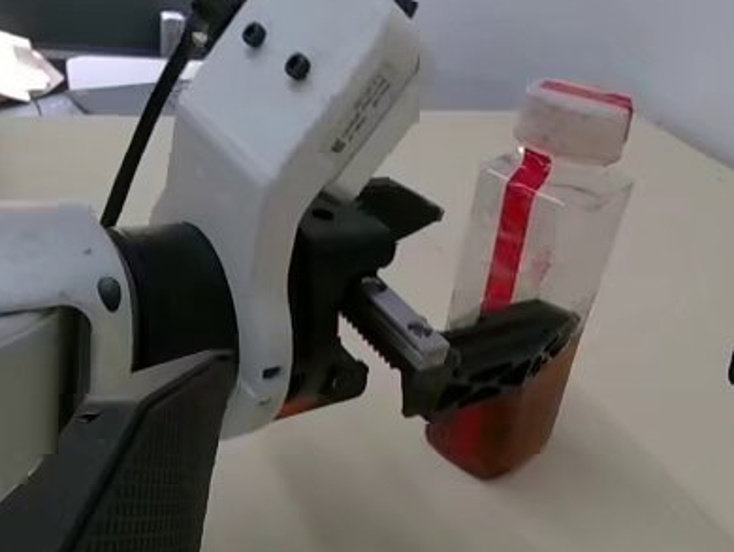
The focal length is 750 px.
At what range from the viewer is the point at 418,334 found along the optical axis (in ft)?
0.61

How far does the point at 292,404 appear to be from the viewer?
18.7 cm

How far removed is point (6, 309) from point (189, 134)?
0.06 meters

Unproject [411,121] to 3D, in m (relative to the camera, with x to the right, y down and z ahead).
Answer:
(0.010, -0.034, 0.165)

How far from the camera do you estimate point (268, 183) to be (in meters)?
0.15

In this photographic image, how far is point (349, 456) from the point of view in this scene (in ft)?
0.98

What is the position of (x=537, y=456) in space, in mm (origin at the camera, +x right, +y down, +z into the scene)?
(73, 78, 313)

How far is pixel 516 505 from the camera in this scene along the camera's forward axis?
28.8cm

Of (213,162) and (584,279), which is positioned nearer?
(213,162)

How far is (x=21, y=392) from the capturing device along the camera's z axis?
14.4 cm

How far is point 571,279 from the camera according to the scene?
254 millimetres

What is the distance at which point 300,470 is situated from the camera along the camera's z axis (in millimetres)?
290

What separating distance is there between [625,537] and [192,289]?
0.20 meters

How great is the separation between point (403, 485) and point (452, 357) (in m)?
0.12

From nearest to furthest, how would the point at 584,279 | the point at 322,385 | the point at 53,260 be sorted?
the point at 53,260 < the point at 322,385 < the point at 584,279

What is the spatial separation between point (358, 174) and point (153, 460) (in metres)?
0.10

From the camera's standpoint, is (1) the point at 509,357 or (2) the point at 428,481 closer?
(1) the point at 509,357

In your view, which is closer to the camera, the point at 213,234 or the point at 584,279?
the point at 213,234

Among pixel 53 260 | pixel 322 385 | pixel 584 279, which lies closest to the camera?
pixel 53 260

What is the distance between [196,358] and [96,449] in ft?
0.09

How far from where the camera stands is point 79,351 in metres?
0.15

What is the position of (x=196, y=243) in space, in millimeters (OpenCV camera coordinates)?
(-38, -7, 171)

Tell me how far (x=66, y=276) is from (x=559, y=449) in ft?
0.77
